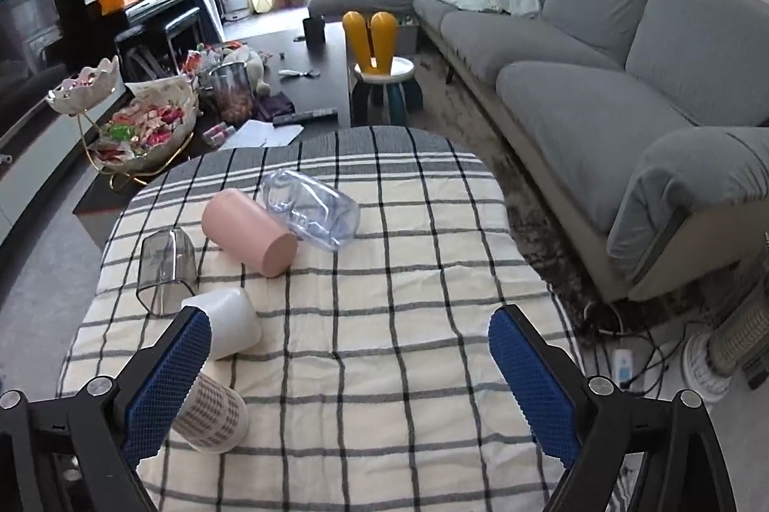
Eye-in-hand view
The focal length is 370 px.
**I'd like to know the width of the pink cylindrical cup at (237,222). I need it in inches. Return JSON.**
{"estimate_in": 2.6}

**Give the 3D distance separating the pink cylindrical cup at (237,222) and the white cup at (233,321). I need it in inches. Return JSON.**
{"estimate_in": 4.9}

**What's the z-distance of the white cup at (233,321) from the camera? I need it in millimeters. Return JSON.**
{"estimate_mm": 315}

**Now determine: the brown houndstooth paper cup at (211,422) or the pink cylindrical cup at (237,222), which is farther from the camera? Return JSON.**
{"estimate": "pink cylindrical cup"}

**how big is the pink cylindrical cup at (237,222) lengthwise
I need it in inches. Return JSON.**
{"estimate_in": 4.9}

